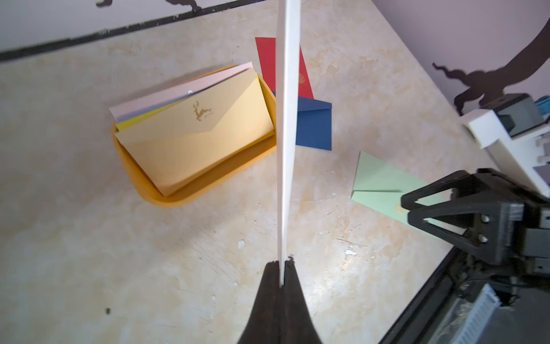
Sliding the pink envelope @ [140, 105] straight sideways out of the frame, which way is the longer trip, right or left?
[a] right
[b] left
a
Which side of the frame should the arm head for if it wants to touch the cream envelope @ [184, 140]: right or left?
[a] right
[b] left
b
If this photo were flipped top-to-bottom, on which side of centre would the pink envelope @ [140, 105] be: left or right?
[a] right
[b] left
b
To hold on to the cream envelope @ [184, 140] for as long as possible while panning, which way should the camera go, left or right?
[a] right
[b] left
b
